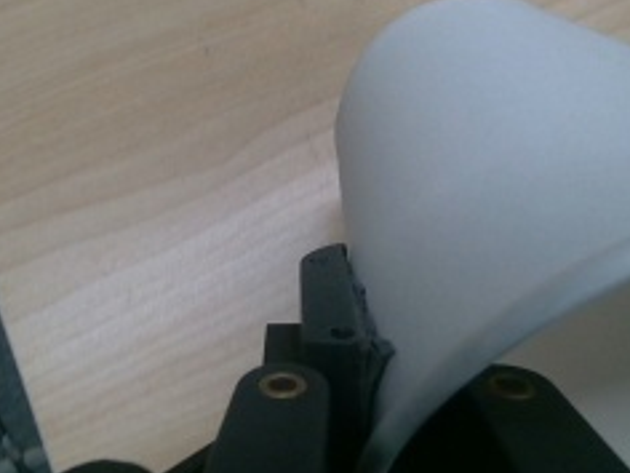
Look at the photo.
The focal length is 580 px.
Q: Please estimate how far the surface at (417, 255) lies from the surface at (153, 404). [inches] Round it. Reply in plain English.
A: In the real scene, the surface at (417, 255) and the surface at (153, 404) are separated by 6 in, point to point.
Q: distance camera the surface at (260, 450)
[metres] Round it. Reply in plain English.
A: Looking through the camera, the surface at (260, 450) is about 0.06 m away.
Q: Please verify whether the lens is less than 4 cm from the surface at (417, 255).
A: No.
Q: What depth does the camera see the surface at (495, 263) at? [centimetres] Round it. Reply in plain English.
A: The range from the camera to the surface at (495, 263) is 7 cm.
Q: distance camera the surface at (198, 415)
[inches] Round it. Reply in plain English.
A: The z-distance from the camera to the surface at (198, 415) is 8 in.
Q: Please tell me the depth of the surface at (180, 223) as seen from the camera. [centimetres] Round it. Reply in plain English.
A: Measured from the camera, the surface at (180, 223) is 21 cm away.
